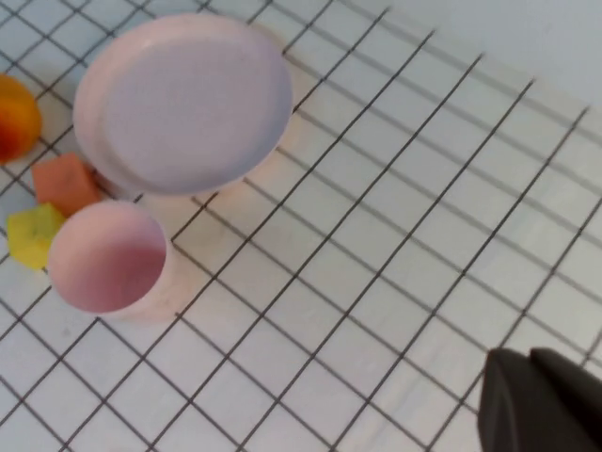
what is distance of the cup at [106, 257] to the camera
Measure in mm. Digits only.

427

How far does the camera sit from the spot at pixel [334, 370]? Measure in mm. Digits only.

431

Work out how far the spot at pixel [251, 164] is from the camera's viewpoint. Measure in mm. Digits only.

495

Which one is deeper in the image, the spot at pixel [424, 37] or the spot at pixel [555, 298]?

spot at pixel [424, 37]

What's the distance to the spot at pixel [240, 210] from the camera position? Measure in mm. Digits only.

487

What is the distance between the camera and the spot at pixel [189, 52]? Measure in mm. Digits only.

544

